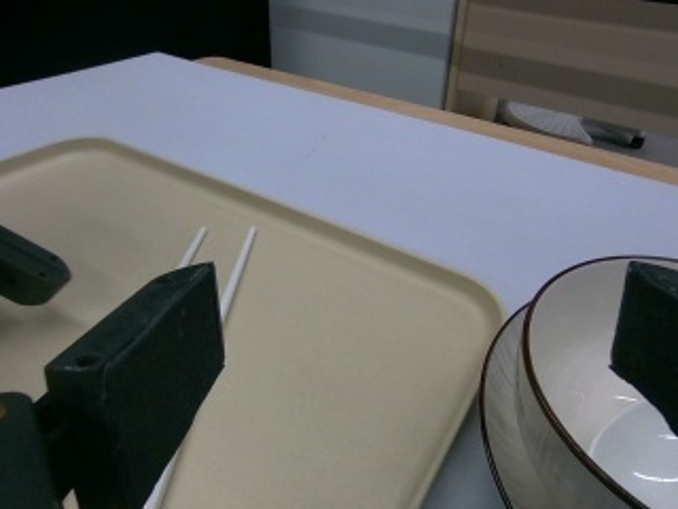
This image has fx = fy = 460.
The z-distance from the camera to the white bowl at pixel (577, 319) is 16.5 centimeters.
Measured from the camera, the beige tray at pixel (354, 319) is 24.0 centimeters away.
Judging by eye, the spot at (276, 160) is 39.3 centimeters from the camera.
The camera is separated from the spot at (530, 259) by 28.2 centimeters.
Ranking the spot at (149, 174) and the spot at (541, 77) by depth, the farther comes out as the spot at (541, 77).
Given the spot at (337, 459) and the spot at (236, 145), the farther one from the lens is the spot at (236, 145).
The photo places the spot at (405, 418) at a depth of 19.2 centimeters.
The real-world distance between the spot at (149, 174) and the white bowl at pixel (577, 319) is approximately 32.0 centimeters.
